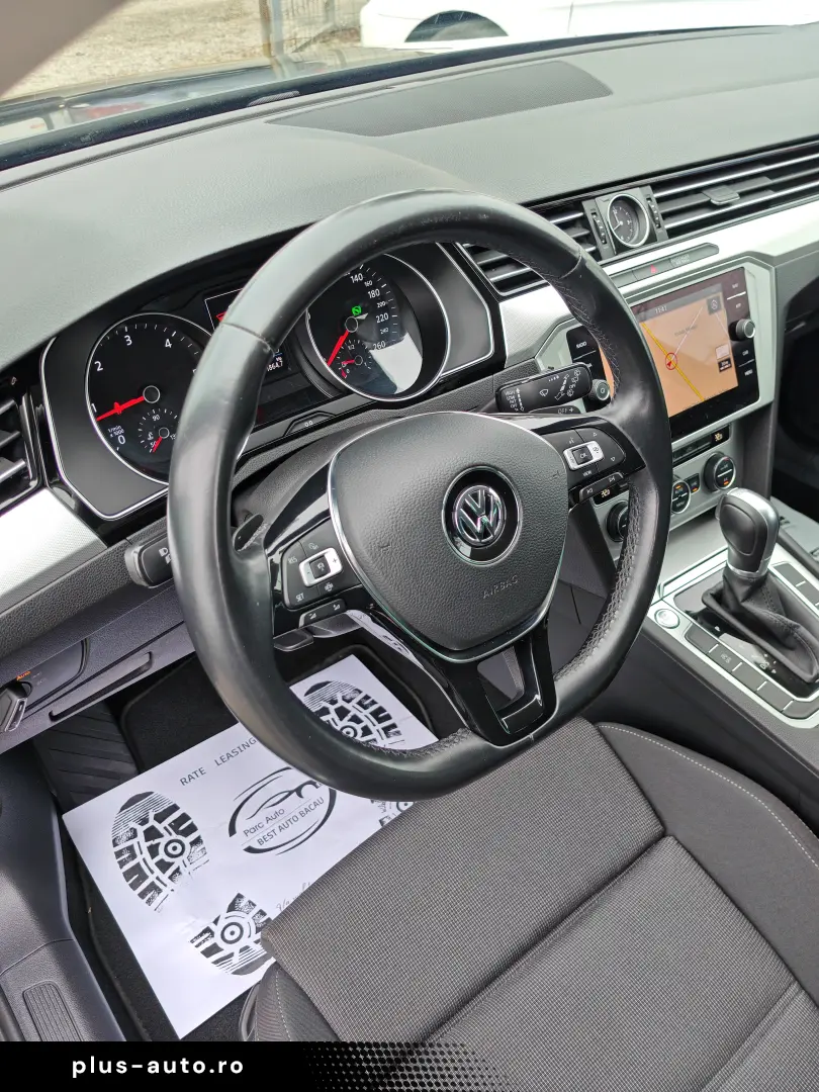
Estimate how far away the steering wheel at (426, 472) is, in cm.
53.3
